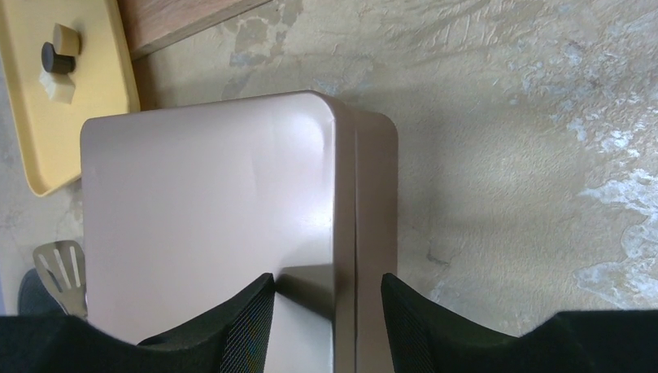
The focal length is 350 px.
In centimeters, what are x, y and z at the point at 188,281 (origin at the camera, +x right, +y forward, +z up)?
(-7.4, 18.4, -5.0)

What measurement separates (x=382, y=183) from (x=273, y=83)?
0.349 ft

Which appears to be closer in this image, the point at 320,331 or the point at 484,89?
the point at 320,331

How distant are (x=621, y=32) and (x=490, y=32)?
0.05 metres

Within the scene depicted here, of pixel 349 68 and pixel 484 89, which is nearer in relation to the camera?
pixel 484 89

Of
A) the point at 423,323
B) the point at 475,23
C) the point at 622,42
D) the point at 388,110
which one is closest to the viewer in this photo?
the point at 423,323

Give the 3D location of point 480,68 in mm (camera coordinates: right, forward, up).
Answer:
(71, 165, 56)

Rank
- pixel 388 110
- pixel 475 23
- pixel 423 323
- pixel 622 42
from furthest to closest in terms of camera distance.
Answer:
pixel 388 110 > pixel 475 23 > pixel 622 42 > pixel 423 323

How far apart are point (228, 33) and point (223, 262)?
164 mm

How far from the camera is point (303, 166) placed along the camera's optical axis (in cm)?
14.4

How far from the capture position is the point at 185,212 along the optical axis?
0.18 meters

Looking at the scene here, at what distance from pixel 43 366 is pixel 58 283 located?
42.9 cm

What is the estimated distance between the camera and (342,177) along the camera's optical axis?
140 mm

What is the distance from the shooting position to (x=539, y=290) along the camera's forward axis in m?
0.16

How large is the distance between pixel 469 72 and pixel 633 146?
0.239ft

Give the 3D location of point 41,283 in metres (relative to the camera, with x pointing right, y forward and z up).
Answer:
(-0.369, 0.450, -0.124)

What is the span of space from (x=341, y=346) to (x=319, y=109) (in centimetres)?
9.5

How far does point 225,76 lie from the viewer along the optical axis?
0.25 meters

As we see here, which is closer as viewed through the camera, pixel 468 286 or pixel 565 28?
pixel 565 28

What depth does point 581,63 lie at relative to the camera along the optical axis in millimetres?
145

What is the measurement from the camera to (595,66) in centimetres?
14.2

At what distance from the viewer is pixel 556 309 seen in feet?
0.51

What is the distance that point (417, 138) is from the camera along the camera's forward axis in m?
0.18
